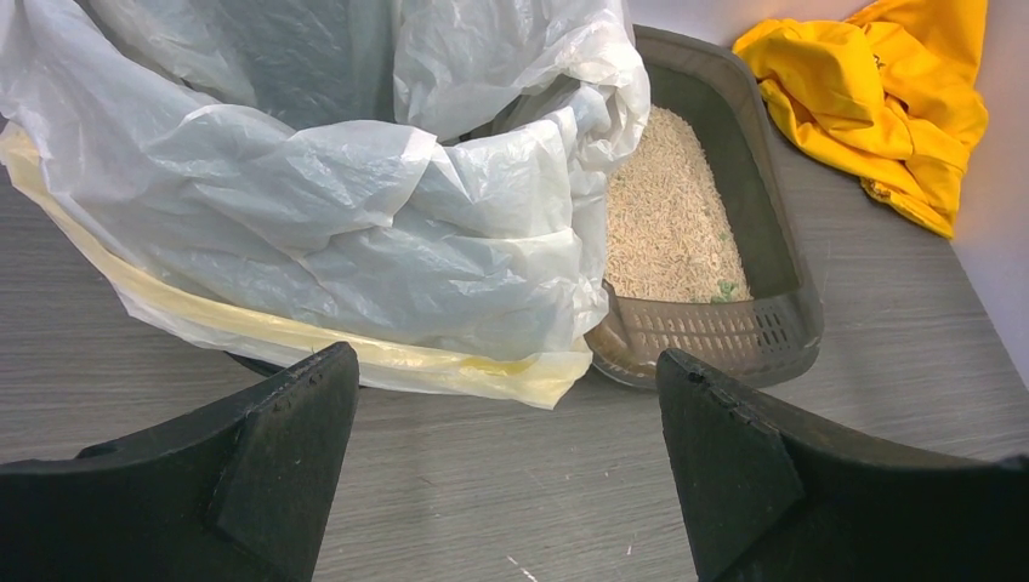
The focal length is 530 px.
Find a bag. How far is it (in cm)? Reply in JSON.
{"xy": [280, 239], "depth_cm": 17.6}
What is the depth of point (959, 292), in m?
0.670
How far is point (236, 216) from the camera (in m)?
0.165
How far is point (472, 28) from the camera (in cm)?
27.3
